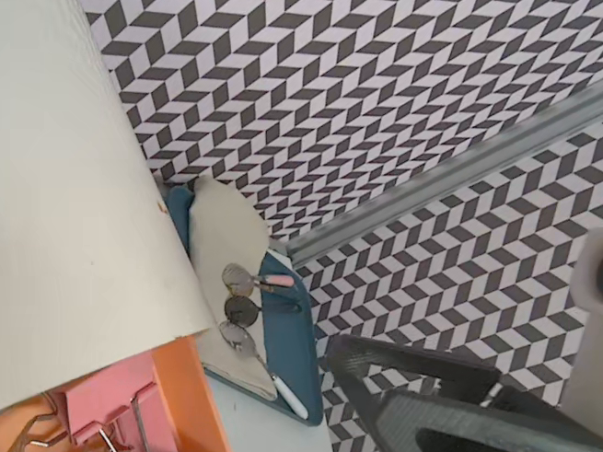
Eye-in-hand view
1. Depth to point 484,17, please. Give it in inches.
27.3 inches.
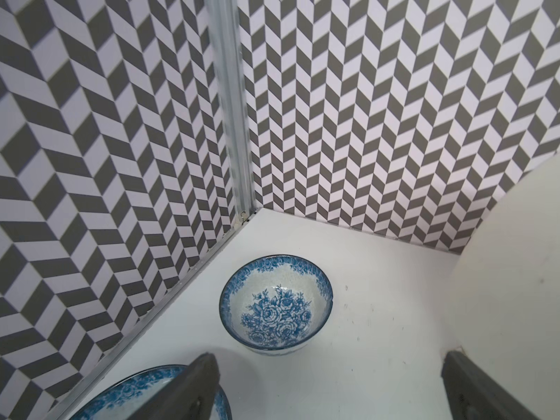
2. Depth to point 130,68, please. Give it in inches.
11.4 inches.
